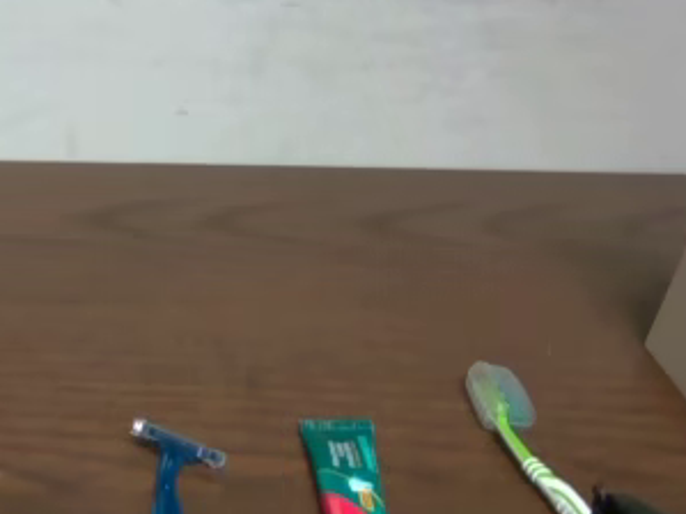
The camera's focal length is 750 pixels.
camera to the spot at (375, 248) distance pls
I need it in millimetres. No need to be exact.
~526mm.
What distance separates the spot at (519, 453) from the camera? I need it in millimetres. No need to be exact.
~358mm.
From the camera, how far is the spot at (398, 5)? I need it in millimetres. No need to be exact.
~584mm.
Camera-to-spot at (63, 79) range? I need it in millimetres. No need to be exact.
~555mm.
So how far is the spot at (14, 30) from the spot at (398, 5)? I need it in millimetres. No need to be exact.
~290mm.
camera to the spot at (290, 111) distance pls
I need it in millimetres. No need to be exact.
~609mm.
